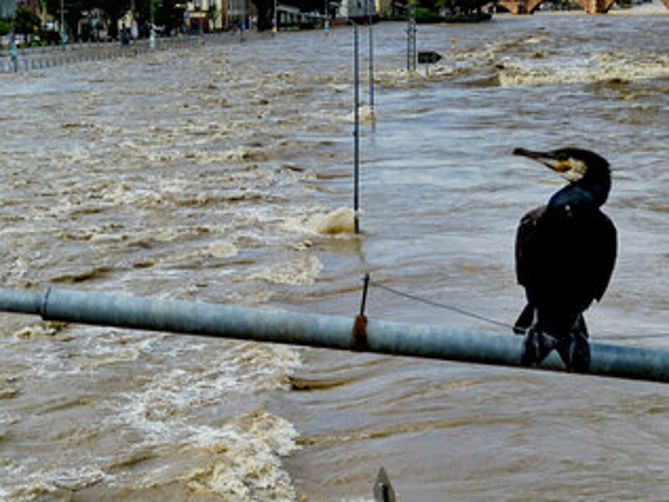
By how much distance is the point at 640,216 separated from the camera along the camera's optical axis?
27738 mm

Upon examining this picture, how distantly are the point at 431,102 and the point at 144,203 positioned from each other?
104ft

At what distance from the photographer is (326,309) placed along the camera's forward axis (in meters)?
19.4

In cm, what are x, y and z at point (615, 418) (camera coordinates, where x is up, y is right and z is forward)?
(-199, 334, 1482)

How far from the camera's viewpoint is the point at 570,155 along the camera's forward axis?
13.8 ft

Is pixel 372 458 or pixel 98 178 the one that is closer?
pixel 372 458

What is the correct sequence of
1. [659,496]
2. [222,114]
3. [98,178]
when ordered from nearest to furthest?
[659,496]
[98,178]
[222,114]

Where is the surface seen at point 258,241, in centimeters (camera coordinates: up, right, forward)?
(20, -157, 2541)

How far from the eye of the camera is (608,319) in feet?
61.5

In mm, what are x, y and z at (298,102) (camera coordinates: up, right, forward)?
(7555, -1820, 62015)

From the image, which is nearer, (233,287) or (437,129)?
(233,287)

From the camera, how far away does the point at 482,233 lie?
2568 centimetres

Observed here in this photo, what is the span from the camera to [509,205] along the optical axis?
1142 inches

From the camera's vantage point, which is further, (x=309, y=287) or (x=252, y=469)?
(x=309, y=287)

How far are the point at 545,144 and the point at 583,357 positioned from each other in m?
40.3

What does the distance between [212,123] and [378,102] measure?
1155cm

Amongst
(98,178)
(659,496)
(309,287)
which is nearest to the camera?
(659,496)

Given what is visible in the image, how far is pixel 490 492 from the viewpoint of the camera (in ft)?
41.7

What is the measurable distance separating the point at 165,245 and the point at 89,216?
4.85 meters

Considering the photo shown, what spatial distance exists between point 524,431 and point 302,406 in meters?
2.76

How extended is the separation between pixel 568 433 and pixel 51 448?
6020mm

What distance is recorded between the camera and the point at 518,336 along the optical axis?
332 centimetres

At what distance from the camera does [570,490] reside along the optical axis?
502 inches
